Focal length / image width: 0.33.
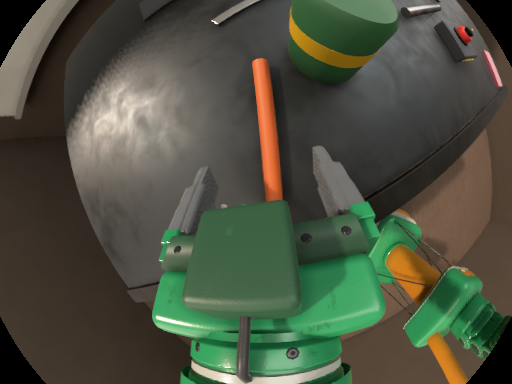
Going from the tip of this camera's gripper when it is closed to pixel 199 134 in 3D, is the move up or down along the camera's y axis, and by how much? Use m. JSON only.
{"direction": "up", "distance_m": 0.054}

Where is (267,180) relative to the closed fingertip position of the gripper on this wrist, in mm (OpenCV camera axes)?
(7, 9, 36)

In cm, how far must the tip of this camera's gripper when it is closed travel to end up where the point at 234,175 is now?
6.6

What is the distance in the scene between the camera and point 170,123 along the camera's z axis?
0.210m

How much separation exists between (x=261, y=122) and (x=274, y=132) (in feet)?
0.061

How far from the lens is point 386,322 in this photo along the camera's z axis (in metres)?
1.121

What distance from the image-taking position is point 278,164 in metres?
0.189

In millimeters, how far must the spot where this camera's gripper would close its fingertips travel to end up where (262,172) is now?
53

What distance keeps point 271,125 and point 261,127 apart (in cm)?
1.2

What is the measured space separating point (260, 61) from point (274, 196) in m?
0.164

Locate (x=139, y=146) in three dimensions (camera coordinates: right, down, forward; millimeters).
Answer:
(-185, -72, 222)

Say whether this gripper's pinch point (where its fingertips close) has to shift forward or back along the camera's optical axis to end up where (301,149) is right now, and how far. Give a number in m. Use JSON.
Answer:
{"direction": "forward", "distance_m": 0.041}

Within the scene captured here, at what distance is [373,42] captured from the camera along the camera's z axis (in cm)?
7.7

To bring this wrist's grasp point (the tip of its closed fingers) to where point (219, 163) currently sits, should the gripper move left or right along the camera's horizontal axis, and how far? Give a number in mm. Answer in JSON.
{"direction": "left", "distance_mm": 52}

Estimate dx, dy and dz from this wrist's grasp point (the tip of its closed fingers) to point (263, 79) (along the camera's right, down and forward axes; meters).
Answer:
(0.003, -0.108, 0.011)

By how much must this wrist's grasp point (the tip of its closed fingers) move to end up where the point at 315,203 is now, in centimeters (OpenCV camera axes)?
(7.0, 3.6, 5.2)

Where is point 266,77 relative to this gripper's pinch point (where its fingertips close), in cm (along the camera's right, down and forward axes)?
(0.7, -11.1, 1.2)

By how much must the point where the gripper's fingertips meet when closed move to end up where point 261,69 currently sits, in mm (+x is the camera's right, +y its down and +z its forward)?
(1, -122, 9)

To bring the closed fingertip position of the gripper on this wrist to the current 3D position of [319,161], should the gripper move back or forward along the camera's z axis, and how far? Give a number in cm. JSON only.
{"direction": "back", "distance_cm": 3.1}

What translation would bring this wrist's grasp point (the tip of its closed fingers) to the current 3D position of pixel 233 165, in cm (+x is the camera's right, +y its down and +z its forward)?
(-3.4, -1.1, 5.5)
